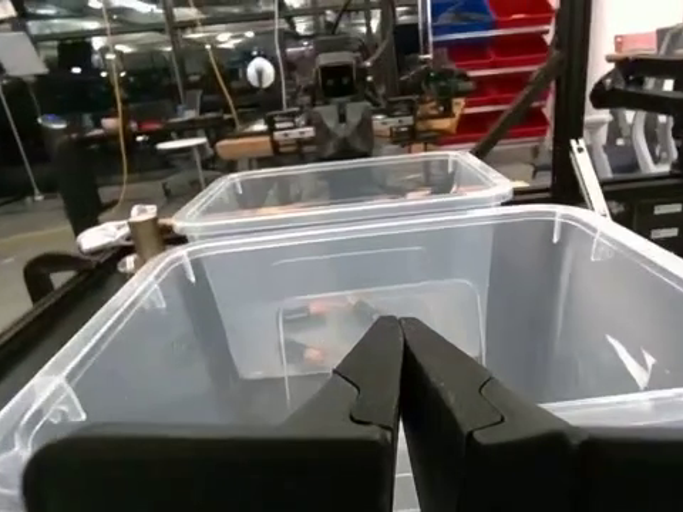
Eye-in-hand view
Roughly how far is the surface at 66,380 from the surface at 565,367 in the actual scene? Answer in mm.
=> roughly 281 mm
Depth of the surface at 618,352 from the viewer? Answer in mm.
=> roughly 228 mm
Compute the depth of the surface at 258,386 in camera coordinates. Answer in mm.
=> roughly 332 mm
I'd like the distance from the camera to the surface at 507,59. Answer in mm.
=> roughly 3251 mm
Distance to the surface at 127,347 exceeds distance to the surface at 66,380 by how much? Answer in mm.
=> roughly 45 mm
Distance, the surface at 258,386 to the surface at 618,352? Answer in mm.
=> roughly 231 mm
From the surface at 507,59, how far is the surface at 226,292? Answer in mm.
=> roughly 3504 mm
